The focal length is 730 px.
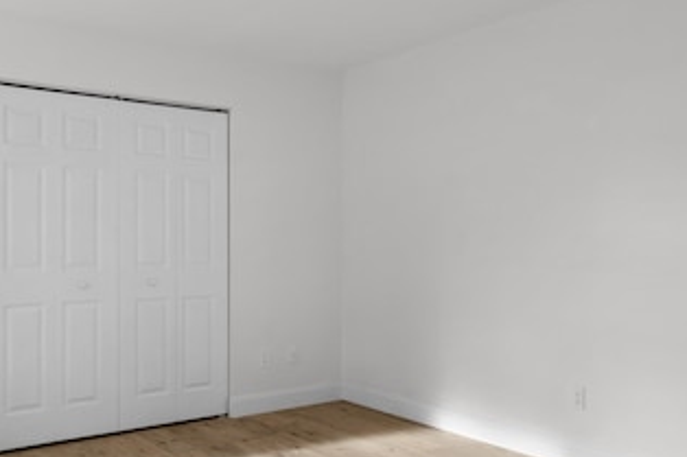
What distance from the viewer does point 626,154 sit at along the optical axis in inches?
149

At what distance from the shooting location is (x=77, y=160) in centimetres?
440

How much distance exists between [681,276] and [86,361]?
131 inches

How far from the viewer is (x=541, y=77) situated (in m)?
4.20

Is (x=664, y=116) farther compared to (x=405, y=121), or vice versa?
(x=405, y=121)

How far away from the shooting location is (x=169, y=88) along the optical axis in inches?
187

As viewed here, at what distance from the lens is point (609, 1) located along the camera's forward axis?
12.7 ft

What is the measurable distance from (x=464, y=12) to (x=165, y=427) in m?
3.13

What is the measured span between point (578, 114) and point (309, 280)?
7.45ft

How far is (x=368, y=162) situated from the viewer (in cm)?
537

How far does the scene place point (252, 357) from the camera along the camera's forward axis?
16.8ft

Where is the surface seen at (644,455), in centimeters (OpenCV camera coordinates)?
(149, 113, 362)

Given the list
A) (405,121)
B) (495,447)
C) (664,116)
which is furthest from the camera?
(405,121)

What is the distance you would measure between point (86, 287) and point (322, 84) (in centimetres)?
231

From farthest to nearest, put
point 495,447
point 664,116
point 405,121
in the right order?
point 405,121 > point 495,447 > point 664,116

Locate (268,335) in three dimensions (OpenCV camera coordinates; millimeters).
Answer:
(-541, 771, 5183)

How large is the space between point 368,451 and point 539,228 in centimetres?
160

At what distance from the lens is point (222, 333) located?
499 cm

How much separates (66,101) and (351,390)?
2804mm

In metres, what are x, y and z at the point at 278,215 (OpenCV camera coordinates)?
(-0.47, -0.09, 5.28)

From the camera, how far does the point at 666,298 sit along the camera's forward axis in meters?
3.58

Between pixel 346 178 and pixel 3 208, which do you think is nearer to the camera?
pixel 3 208
